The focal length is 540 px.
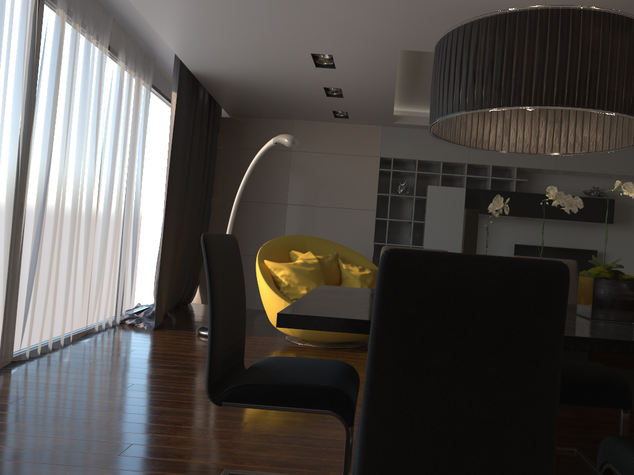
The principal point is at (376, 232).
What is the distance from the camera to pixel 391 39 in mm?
4056

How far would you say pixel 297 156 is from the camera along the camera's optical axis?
278 inches

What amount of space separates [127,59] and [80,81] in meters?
0.99

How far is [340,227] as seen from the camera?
7035 mm

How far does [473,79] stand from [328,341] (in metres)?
3.50

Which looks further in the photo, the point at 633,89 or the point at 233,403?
the point at 233,403

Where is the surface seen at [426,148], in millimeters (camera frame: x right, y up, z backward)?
(640, 1087, -7044)

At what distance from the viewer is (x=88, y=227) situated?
4.37 metres

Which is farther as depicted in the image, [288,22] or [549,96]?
[288,22]

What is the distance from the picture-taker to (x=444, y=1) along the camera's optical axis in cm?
337

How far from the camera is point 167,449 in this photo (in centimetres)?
239

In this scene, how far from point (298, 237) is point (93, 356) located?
231 cm

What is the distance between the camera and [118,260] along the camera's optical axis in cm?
517

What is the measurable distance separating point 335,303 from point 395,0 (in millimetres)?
2338

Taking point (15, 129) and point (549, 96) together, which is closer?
point (549, 96)

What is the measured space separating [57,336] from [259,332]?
1842mm

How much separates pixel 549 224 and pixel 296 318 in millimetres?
6436

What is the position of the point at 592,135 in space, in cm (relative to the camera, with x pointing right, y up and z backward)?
(78, 35, -197)

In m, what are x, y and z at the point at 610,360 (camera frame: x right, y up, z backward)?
(0.83, -0.46, -1.94)

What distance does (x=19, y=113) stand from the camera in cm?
329

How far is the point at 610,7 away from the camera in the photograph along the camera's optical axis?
3279mm

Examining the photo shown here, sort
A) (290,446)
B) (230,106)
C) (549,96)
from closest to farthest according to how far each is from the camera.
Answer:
(549,96) < (290,446) < (230,106)

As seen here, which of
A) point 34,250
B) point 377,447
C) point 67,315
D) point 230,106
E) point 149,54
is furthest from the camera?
point 230,106
